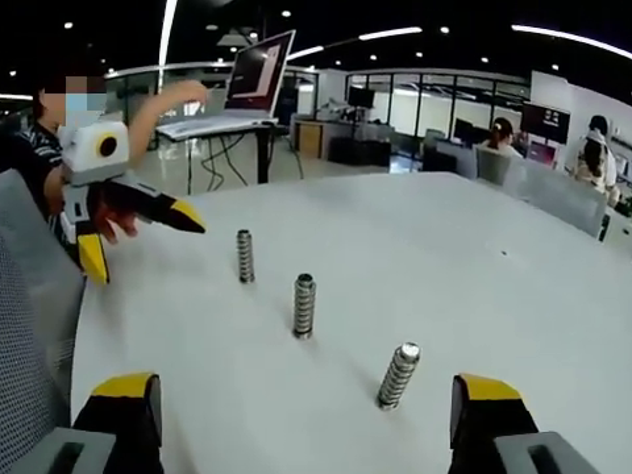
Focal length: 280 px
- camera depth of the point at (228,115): 79.5 centimeters
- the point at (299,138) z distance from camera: 459.2 centimeters
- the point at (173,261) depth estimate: 32.7 centimeters
